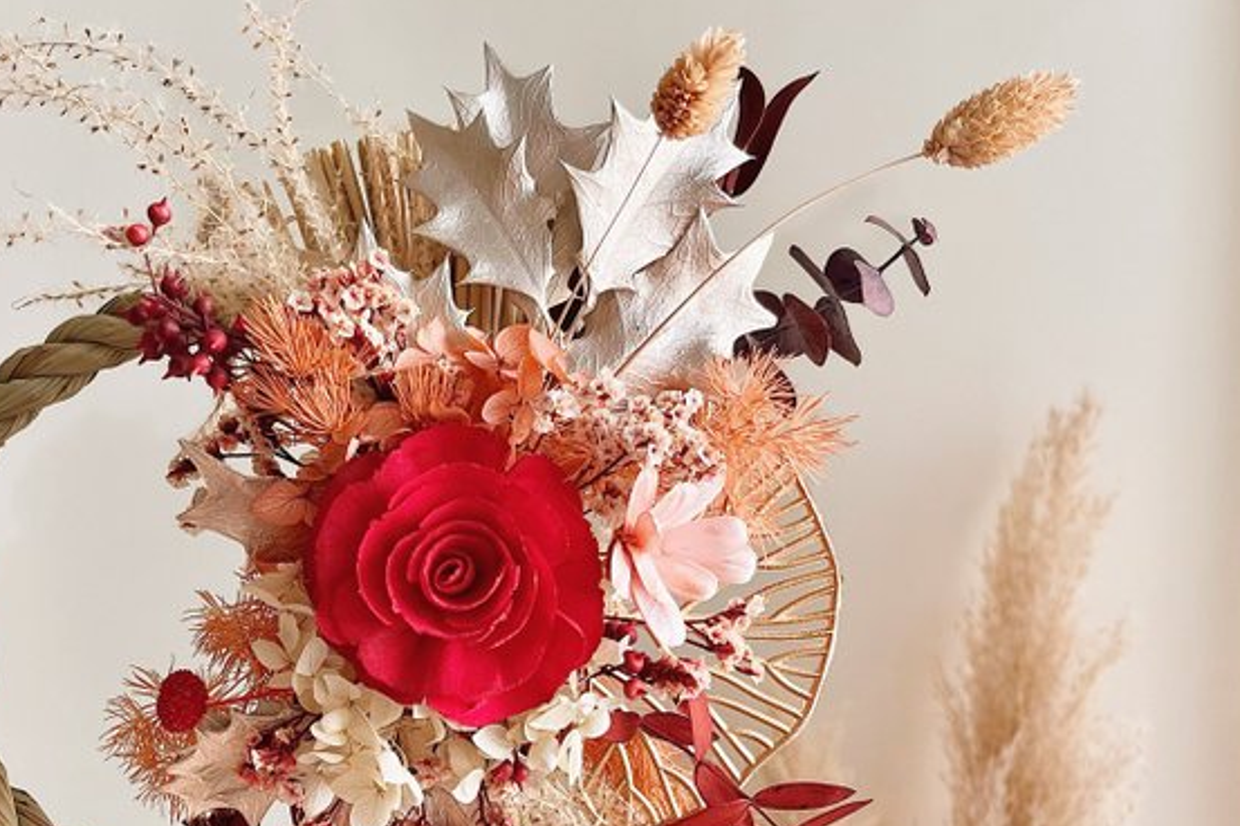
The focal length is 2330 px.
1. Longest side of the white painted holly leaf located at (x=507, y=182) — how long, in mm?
70
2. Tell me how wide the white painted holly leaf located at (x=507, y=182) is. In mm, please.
46
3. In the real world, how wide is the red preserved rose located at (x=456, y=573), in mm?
76
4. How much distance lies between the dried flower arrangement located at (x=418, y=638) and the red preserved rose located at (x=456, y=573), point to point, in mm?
19
